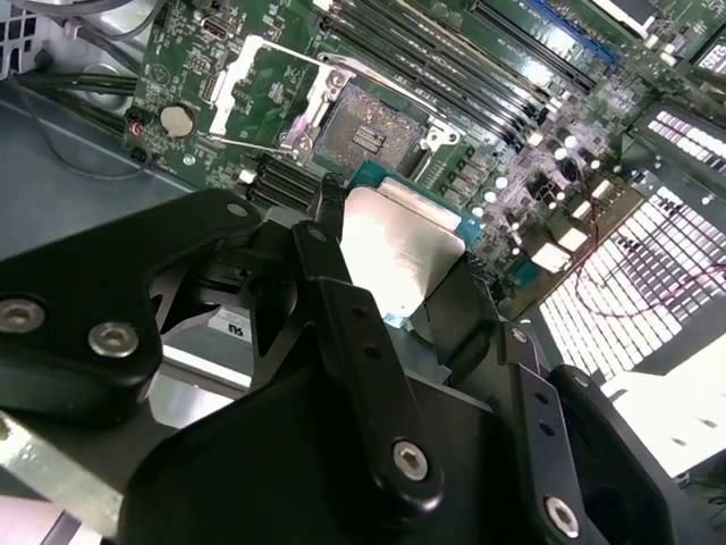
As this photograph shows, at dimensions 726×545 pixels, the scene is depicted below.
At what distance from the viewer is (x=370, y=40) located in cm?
25.9

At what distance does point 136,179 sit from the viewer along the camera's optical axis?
0.959ft

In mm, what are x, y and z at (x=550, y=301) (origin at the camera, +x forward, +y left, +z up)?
(318, -134, -22)

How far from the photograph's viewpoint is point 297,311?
0.304 feet

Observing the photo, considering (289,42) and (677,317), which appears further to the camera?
(289,42)

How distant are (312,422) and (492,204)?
0.922 feet

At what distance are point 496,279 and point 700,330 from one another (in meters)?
0.158

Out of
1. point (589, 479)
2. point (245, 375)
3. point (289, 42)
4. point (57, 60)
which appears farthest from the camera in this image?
point (57, 60)

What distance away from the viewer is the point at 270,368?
0.097 meters

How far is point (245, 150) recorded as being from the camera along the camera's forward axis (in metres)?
0.302

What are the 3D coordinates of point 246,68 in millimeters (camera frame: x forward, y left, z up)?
(232, 59, 104)

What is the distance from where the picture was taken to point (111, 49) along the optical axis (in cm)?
27.9

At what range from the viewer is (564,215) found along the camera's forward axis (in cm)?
31.3

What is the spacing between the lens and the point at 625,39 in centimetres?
20.1

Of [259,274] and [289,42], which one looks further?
[289,42]

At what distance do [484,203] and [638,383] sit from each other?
15.1 cm

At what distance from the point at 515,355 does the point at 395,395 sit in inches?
1.95

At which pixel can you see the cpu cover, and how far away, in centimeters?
[263, 95], 28.2 centimeters
